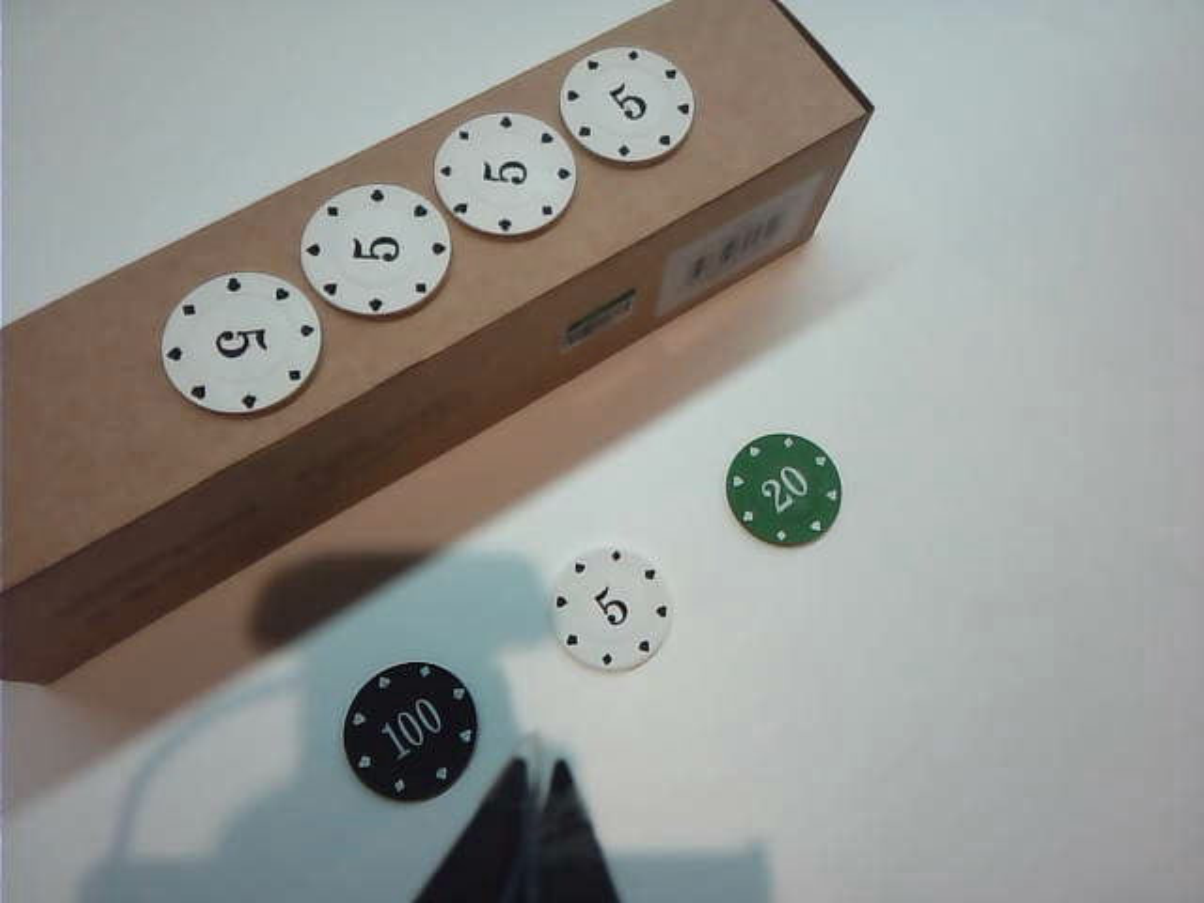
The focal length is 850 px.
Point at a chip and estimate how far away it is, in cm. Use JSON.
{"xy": [785, 490], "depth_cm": 28.7}
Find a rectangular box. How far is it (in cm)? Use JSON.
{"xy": [379, 320], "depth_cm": 22.3}
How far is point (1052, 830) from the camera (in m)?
0.262
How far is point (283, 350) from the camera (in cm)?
21.6
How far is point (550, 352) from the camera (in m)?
0.263
